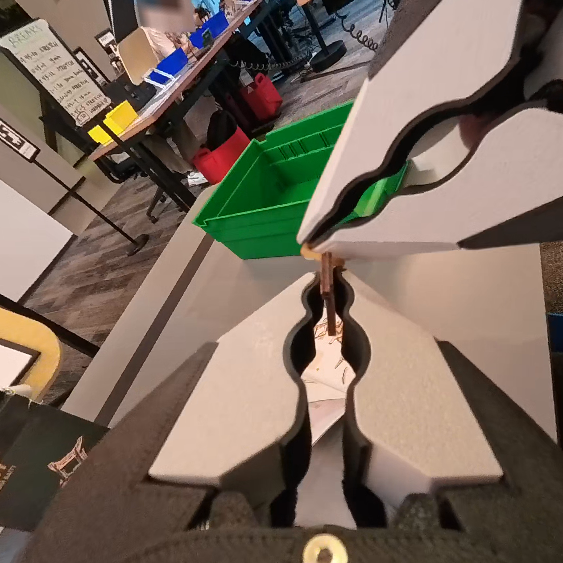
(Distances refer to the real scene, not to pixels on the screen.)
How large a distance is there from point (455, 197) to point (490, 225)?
0.042ft

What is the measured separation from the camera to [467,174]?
0.326 feet

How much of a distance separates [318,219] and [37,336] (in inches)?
15.09

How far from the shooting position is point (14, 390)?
0.360 meters

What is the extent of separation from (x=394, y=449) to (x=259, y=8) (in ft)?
14.201

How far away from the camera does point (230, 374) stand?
85 mm

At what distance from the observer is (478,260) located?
1.140 ft

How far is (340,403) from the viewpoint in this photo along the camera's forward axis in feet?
1.064

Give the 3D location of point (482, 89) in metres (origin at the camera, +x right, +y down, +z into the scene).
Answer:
(0.054, -0.051, 0.093)

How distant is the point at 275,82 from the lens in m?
4.278

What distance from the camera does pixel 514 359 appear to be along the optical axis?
26.6cm

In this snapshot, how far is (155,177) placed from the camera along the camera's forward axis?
187.4 centimetres

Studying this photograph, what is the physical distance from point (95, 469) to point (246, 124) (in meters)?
3.707

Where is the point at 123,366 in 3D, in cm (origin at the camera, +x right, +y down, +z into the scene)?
(-26.2, 14.8, 64.6)

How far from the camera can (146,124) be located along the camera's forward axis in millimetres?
2282

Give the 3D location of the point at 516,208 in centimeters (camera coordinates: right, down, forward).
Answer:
(6.6, -2.0, 9.4)
